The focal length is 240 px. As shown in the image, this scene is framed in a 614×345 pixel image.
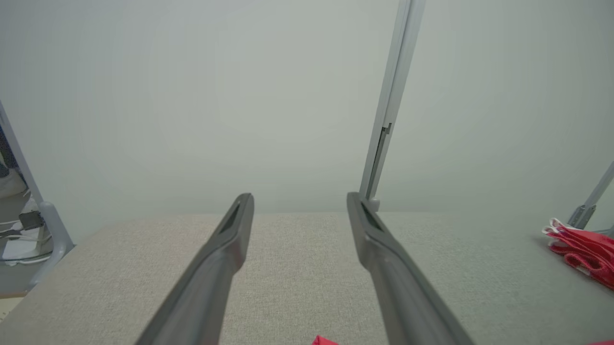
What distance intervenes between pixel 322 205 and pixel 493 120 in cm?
56.7

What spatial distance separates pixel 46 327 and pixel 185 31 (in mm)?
531

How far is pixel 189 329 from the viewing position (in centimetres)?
5.4

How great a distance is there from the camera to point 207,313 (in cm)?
6.0

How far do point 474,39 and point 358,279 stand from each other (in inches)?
24.67

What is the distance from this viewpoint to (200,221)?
45.2 cm

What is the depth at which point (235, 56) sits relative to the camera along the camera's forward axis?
1.743ft

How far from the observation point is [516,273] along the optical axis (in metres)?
0.36

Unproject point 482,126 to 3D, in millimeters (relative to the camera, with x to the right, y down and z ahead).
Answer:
(522, -116, 685)

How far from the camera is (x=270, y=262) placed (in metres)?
0.35

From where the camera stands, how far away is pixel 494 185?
788 mm

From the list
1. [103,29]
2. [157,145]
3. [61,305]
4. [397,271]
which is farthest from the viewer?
[157,145]

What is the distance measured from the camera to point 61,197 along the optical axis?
621mm

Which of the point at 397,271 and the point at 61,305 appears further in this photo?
the point at 61,305

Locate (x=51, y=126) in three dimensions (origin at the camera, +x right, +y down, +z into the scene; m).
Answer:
(-0.596, -0.094, 0.530)

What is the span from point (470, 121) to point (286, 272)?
0.67 meters

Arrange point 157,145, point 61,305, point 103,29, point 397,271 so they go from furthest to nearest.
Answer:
point 157,145 → point 103,29 → point 61,305 → point 397,271

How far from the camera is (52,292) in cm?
29.2

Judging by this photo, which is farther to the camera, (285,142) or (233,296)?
(285,142)

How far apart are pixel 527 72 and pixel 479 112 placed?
0.493ft

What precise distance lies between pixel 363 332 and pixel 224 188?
531mm

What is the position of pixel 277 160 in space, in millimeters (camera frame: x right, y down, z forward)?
(-80, -15, 669)
